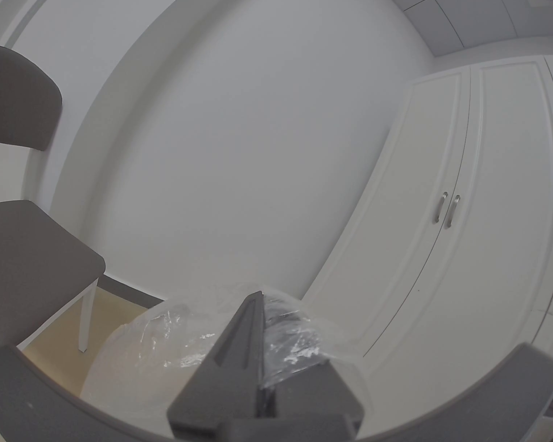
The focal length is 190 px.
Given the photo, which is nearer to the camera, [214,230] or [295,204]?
[214,230]

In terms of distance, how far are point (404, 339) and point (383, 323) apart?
8.8 cm

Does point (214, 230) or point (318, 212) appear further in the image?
point (318, 212)

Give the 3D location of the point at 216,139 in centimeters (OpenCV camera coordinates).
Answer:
(-25.5, -34.6, 72.5)

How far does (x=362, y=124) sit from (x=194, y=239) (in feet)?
3.651

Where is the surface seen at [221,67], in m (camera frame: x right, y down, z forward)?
(-0.236, -0.665, 0.629)

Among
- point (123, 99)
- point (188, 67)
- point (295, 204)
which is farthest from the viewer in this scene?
point (295, 204)

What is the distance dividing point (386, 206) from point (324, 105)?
0.592 metres

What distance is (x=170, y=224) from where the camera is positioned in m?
0.752

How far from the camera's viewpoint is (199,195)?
2.517 feet

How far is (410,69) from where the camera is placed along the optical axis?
97.4cm

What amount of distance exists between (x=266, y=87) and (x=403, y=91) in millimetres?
1048

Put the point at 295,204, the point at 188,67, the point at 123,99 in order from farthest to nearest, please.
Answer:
the point at 295,204, the point at 188,67, the point at 123,99

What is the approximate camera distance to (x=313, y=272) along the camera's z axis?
44.51 inches

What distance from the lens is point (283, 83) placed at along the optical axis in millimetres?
743

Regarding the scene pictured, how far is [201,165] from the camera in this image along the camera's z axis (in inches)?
28.83

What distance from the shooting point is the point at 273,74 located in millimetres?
714

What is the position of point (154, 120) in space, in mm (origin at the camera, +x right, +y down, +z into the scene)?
(-503, -407, 603)

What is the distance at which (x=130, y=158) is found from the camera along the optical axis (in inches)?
24.04

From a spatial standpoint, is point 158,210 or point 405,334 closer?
point 405,334

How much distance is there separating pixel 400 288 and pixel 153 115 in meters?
1.115

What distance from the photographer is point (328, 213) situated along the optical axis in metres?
1.045

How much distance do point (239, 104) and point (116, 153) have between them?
0.575m
